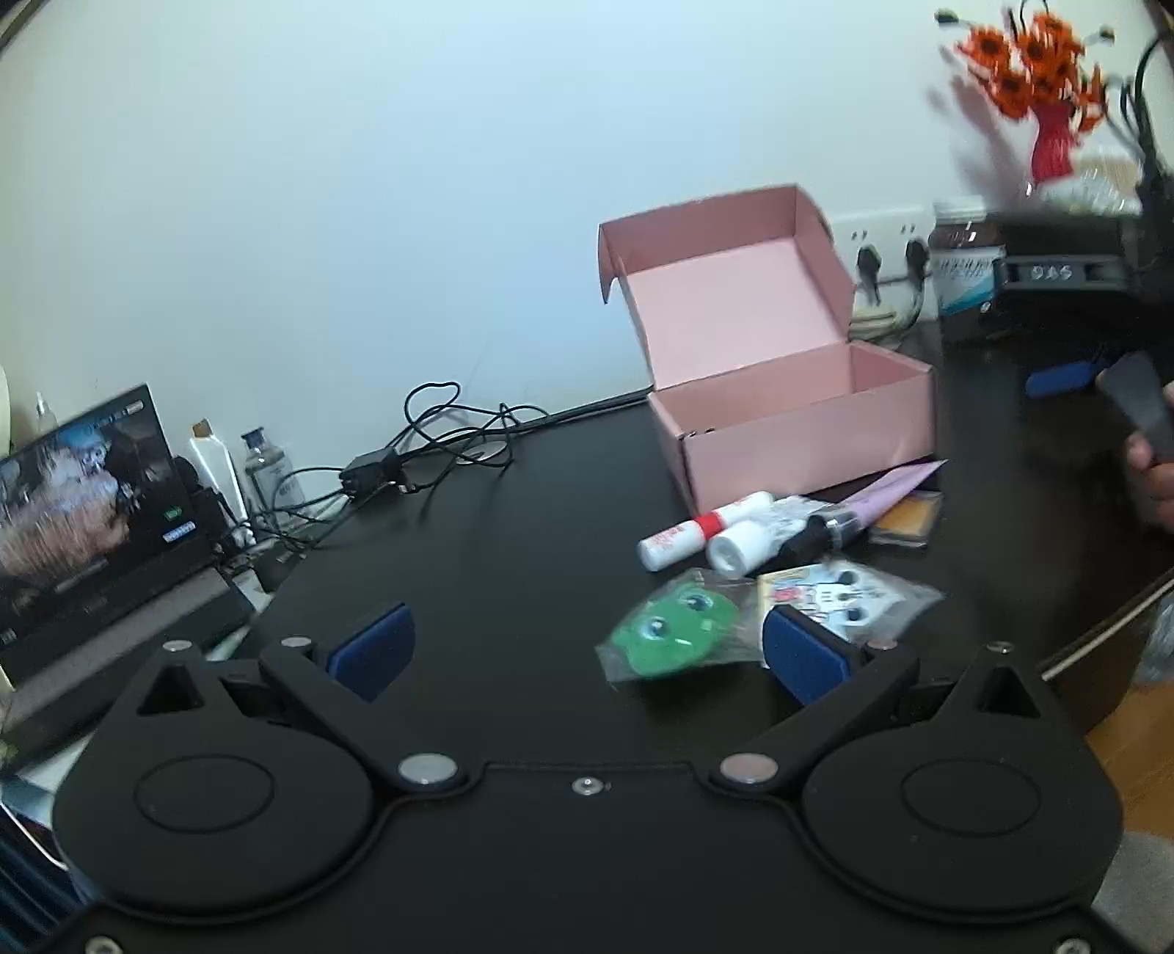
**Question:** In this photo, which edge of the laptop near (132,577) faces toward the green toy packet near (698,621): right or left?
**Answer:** right

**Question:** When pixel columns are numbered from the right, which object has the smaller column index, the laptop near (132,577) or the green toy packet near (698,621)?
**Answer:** the green toy packet

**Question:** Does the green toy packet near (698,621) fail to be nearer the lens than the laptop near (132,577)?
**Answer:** no

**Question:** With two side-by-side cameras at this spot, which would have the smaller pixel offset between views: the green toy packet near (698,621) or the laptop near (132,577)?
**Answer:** the laptop

